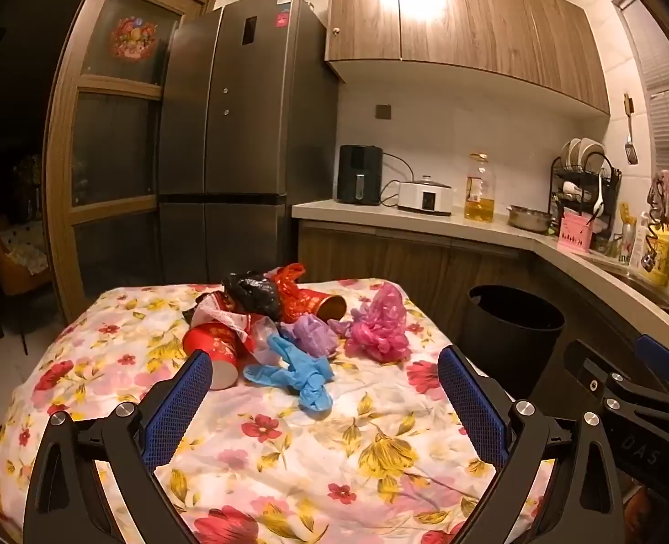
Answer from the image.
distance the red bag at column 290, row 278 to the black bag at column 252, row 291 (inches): 3.9
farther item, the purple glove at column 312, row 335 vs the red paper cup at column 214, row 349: purple glove
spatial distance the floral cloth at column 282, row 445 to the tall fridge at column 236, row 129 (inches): 41.9
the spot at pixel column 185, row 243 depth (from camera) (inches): 46.3
